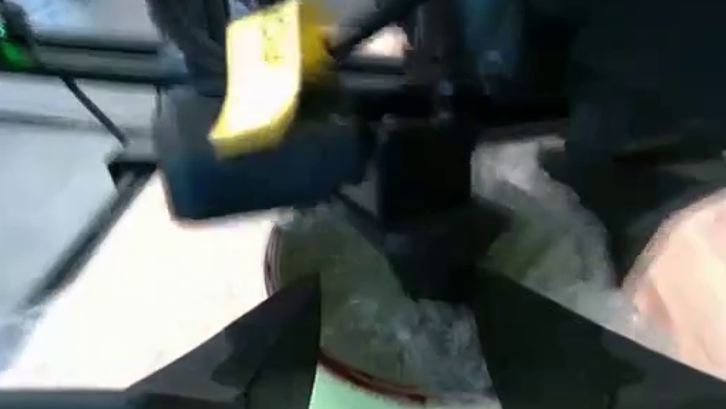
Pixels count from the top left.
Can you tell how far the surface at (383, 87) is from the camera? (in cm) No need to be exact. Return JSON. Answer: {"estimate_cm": 9}
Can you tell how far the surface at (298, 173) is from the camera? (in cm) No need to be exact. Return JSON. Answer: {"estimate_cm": 8}
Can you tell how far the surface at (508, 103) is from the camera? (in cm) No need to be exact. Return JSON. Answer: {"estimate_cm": 11}
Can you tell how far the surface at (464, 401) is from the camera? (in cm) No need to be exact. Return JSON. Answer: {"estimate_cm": 10}
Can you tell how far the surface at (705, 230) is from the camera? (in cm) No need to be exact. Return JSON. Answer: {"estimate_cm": 29}
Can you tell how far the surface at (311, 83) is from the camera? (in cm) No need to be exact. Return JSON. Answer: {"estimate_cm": 9}
